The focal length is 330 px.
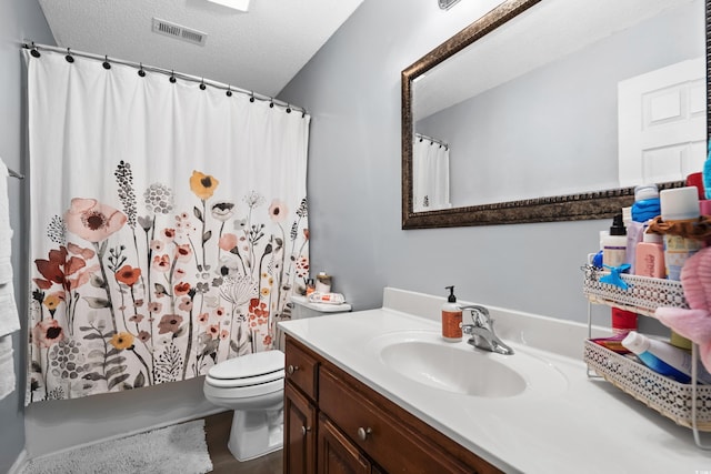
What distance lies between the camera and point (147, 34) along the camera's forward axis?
195 cm

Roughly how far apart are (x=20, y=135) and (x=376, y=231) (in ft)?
5.83

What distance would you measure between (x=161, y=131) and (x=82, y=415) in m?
1.64

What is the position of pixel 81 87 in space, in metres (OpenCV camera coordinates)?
(-1.40, -0.77, 1.67)

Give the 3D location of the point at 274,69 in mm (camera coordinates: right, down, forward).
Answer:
(-585, -1219, 2373)

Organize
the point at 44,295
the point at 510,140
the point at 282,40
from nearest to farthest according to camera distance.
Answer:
the point at 510,140, the point at 44,295, the point at 282,40

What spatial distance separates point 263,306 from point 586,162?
1.89 meters

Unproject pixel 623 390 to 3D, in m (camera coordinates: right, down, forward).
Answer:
(0.51, 0.29, 0.62)

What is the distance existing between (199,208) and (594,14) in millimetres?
1943

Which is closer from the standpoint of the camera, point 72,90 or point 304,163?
point 72,90

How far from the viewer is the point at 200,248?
194 centimetres

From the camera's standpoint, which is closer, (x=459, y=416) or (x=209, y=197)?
(x=459, y=416)

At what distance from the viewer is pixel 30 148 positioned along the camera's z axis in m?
1.56

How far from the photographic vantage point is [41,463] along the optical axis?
5.41ft

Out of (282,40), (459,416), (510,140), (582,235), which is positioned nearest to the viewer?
(459,416)

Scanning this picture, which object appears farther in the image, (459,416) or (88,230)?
(88,230)

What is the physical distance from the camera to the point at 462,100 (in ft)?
4.00

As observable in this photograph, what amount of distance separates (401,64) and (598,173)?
987 millimetres

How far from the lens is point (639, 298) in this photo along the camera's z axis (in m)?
0.61

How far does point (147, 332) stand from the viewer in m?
1.81

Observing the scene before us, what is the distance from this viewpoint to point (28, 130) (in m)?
1.57

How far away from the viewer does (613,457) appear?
47cm

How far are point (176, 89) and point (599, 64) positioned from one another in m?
2.01
